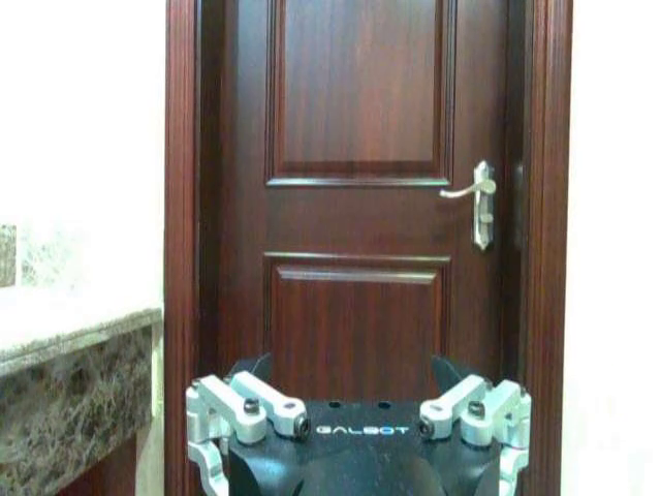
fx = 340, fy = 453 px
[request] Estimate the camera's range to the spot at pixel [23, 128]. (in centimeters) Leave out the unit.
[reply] 79.4
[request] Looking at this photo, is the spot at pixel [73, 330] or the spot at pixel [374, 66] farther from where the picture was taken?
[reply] spot at pixel [374, 66]
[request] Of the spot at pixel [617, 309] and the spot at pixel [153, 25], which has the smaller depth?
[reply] spot at pixel [617, 309]
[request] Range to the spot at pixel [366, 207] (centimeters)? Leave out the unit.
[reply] 79.8
